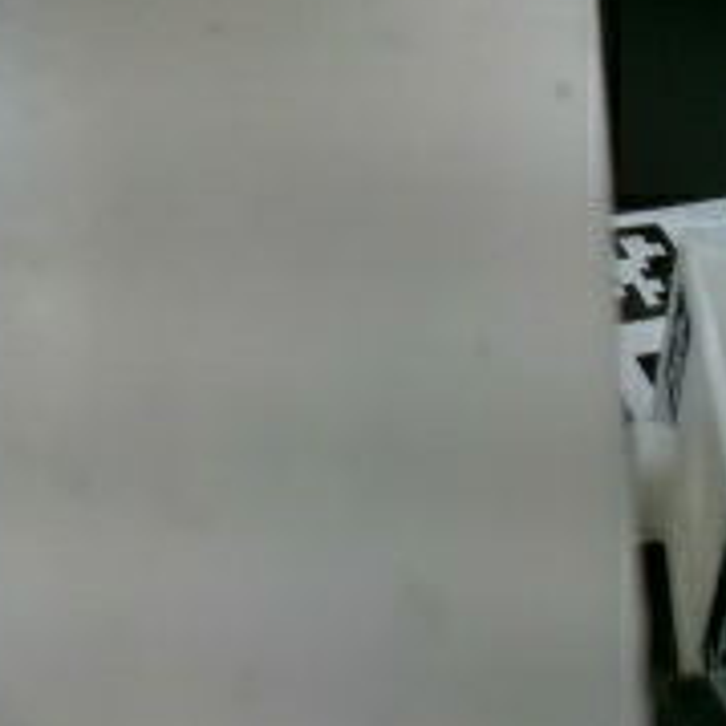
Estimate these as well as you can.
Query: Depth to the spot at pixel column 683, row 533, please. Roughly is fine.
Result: 19 cm
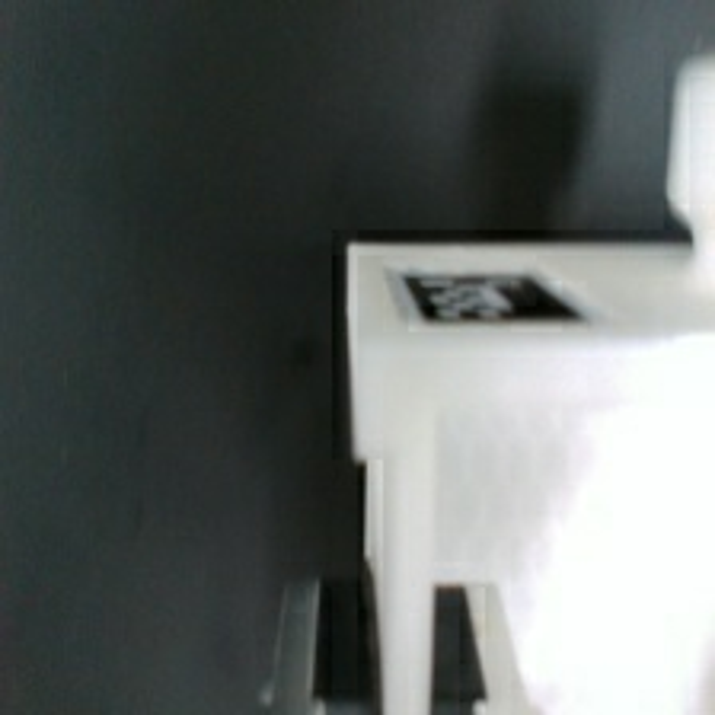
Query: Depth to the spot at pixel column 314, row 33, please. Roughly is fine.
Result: 9 cm
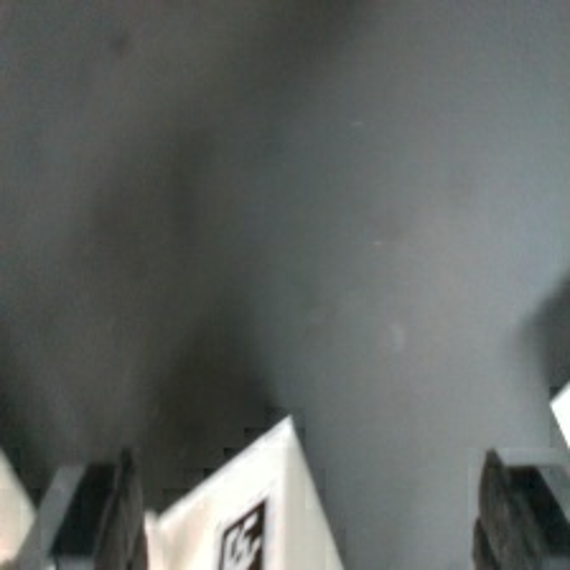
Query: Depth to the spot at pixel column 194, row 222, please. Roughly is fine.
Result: 15 cm
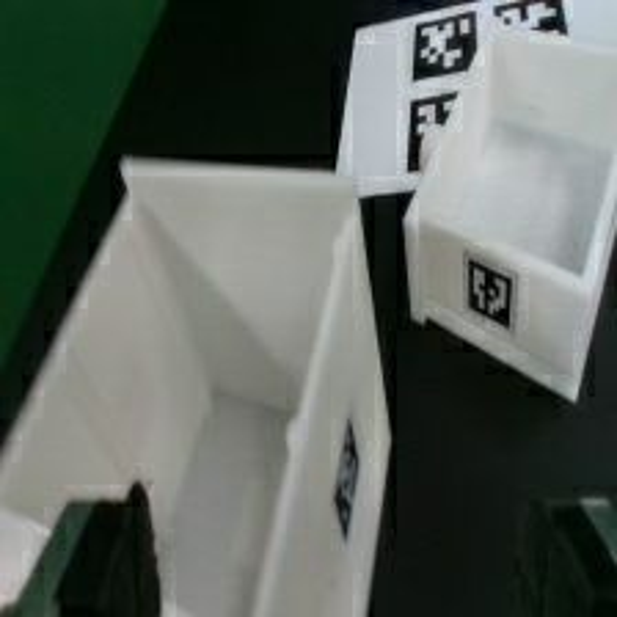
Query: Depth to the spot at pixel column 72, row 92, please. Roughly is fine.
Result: 41 cm
